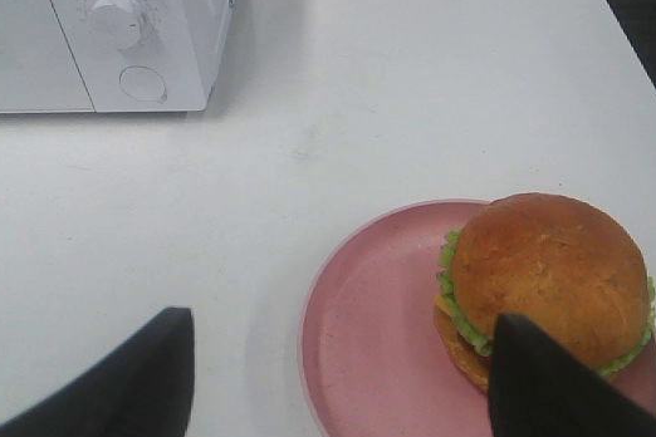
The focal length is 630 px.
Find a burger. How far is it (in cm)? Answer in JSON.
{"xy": [546, 275], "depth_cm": 31.1}
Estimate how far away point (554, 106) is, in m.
0.549
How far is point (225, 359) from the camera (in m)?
0.389
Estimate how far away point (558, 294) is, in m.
0.307
